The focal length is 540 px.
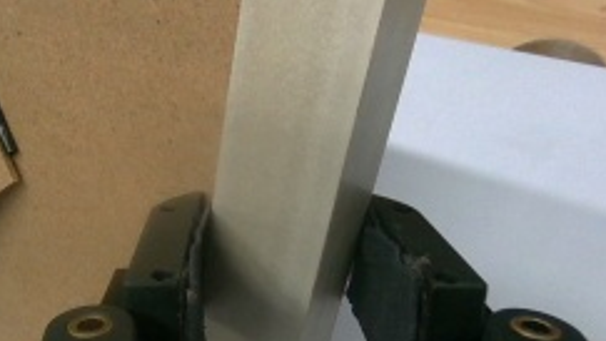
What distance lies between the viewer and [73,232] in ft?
0.499

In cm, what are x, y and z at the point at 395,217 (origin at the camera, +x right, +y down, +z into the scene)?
(1.5, 0.8, 9.4)

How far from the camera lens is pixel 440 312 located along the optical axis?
0.074 metres

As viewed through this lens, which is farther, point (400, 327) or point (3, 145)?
point (3, 145)

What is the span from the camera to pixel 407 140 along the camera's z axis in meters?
0.265

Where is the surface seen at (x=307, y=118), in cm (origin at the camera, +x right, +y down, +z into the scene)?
(0.0, -0.8, 8.3)

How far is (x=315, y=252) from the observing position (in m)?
0.086

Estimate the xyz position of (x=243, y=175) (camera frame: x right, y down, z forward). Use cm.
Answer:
(-1.0, 0.1, 9.0)

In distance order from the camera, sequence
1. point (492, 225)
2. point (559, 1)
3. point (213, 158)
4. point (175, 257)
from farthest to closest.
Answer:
point (559, 1), point (492, 225), point (213, 158), point (175, 257)

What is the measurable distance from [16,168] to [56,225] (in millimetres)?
23

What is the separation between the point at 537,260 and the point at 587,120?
0.260 feet

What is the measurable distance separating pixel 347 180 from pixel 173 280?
1.23 inches

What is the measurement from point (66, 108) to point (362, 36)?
0.310 ft

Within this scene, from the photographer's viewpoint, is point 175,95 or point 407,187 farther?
point 407,187

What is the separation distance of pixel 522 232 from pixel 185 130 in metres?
0.163

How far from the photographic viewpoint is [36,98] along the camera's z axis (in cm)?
14.8

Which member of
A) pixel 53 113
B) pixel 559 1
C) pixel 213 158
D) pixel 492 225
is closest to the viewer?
pixel 213 158

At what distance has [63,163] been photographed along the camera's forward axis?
0.147 m

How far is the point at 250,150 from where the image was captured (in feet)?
0.290

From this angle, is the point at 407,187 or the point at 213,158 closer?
the point at 213,158

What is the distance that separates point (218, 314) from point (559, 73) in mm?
242

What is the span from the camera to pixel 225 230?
0.093 m

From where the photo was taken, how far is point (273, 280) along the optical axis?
3.55 inches
